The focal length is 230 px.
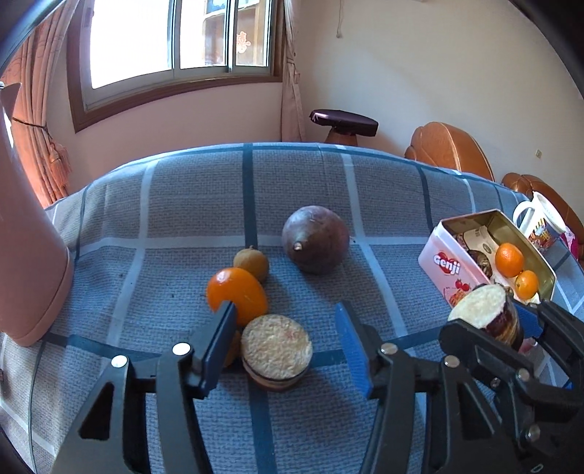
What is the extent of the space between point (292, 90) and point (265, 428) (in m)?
2.30

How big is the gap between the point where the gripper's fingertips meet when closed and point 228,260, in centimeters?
7.3

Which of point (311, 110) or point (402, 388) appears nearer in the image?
point (402, 388)

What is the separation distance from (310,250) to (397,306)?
0.08 metres

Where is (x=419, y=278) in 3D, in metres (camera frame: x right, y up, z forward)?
(0.125, -0.027, 0.181)

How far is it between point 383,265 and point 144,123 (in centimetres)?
112.1

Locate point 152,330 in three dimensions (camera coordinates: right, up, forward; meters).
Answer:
(-0.093, -0.057, 0.129)

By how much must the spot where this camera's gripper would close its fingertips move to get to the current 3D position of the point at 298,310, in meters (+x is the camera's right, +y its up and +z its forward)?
(0.009, -0.008, 0.024)

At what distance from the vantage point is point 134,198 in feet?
0.60

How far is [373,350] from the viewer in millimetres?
75

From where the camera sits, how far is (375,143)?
2.07 metres

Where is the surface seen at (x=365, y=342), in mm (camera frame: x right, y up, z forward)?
(32, -37, 80)

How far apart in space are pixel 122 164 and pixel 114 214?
0.87 m

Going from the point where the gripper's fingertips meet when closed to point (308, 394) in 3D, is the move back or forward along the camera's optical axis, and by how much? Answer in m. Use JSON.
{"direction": "back", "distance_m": 0.019}

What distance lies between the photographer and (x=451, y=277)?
15.4 cm

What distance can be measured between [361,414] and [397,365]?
67 millimetres

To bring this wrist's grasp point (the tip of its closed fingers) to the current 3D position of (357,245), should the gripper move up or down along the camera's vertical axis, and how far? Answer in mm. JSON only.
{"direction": "up", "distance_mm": 38}

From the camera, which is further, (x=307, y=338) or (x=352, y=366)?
(x=307, y=338)

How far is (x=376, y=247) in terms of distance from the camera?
20.2 cm

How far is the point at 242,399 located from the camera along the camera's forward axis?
0.351ft

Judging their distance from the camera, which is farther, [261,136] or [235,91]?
[261,136]

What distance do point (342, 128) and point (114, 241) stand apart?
6.130 ft

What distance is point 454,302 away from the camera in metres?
0.15

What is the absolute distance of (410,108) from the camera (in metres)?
1.65

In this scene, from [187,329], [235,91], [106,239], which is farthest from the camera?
[235,91]

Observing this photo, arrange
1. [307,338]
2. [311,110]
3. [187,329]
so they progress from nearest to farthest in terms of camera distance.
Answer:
[307,338] → [187,329] → [311,110]

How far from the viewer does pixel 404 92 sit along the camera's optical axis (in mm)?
1570
